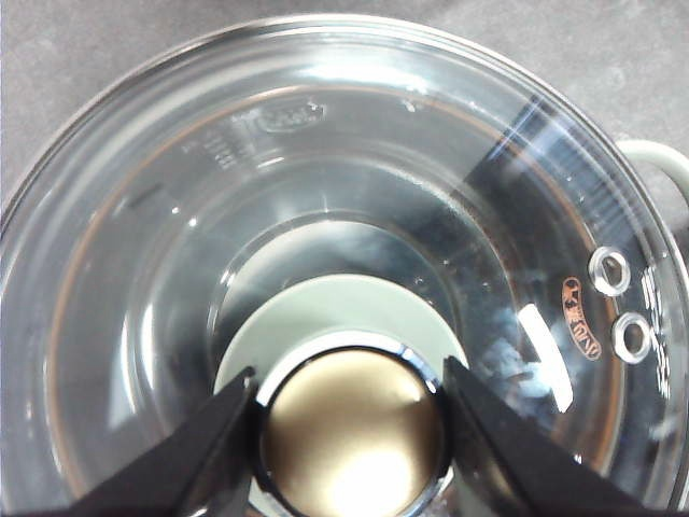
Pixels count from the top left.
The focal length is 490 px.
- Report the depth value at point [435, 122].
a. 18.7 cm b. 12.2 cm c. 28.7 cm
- a.
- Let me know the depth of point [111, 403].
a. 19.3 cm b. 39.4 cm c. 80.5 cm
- a.
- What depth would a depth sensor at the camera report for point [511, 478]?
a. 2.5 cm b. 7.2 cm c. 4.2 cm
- b.
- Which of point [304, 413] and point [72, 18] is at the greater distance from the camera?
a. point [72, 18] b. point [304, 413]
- a.
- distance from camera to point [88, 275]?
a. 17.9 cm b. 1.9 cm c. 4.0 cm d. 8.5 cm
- a.
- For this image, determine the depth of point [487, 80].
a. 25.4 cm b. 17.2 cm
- b.
